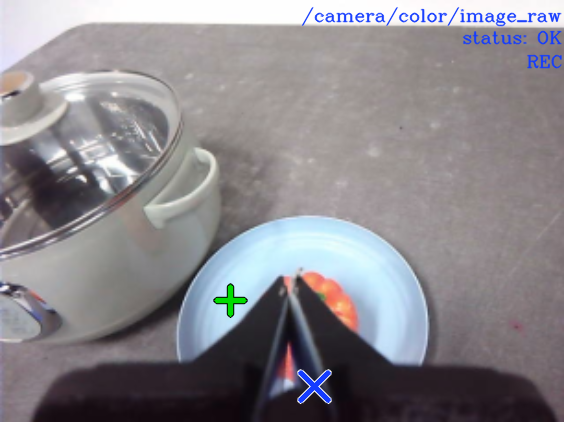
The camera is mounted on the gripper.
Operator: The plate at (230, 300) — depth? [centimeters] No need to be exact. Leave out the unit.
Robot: 36
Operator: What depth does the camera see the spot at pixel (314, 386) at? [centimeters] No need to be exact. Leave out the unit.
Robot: 8
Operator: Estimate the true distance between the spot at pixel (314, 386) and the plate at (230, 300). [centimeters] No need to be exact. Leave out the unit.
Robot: 29
